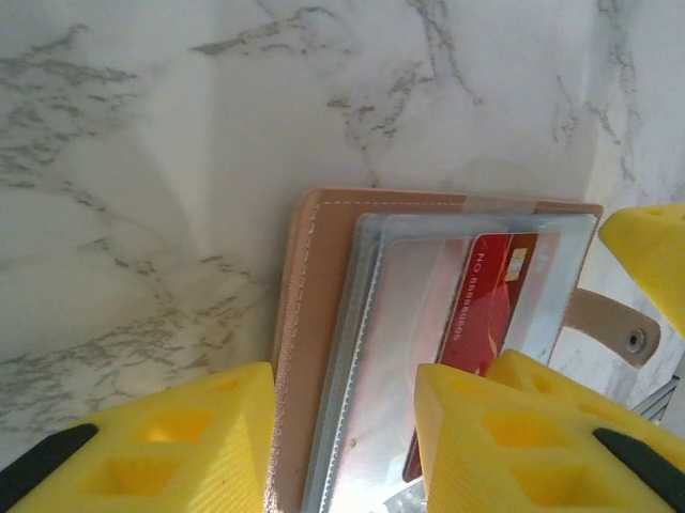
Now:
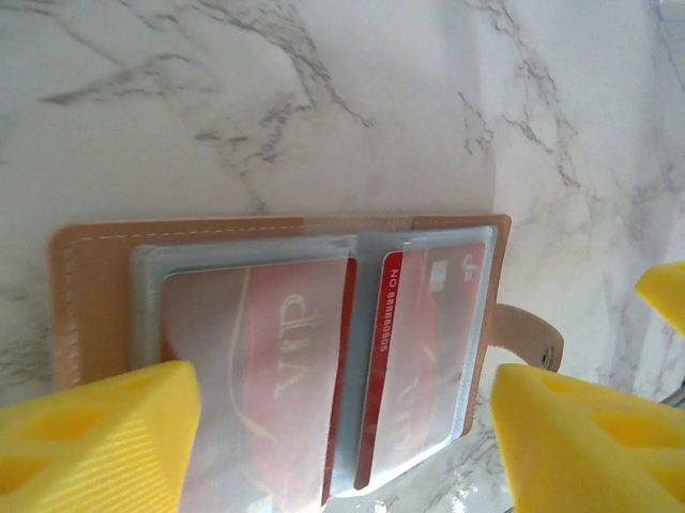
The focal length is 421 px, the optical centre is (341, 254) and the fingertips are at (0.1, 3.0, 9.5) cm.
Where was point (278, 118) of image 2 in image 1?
[404, 88]
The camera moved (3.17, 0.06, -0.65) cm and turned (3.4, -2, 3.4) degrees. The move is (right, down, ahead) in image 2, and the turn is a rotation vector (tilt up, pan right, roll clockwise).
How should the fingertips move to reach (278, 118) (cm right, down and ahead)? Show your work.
Match in image 1: (404, 88)
Lens distortion: small
Corrected for the turn = (404, 88) rotated by (-3.4, 2, -3.4) degrees = (408, 112)
Parallax in x = 408 - 278 = 130 px
Pixels from centre = 408 - 341 = 67 px
Depth = (focal length · move right - pixels from centre · move ahead) / parallax = (421 · 3.17 - 67 · (-0.65)) / 130 = (1334.57 - (-43.55)) / 130 = 1378.12 / 130 = 10.6 cm
Right of the camera = (x - centre x) · depth / focal length = (278 - 341) · 10.6 / 421 = -1.6 cm
Down from the camera = (y - centre y) · depth / focal length = (118 - 254) · 10.6 / 421 = -3.4 cm
From the fingertips = (right, down, depth) - fingertips = (-1.6, -3.4, 10.6) - (0.1, 3.0, 9.5) = (-1.7, -6.4, 1.1) cm
Between the fingers? no
